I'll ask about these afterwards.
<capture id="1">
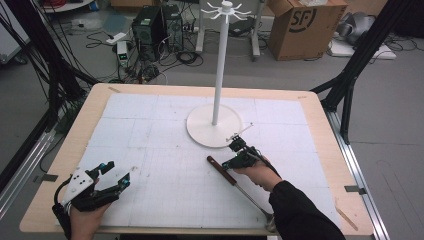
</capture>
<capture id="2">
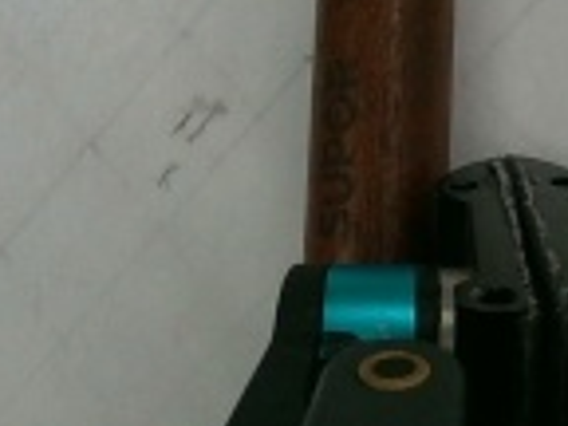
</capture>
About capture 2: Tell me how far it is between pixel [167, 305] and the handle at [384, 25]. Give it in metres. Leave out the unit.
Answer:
0.054
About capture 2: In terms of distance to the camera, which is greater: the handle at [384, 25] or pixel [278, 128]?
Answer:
pixel [278, 128]
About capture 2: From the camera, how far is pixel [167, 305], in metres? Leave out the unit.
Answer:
0.132
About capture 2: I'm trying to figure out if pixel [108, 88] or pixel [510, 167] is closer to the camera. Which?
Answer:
pixel [510, 167]
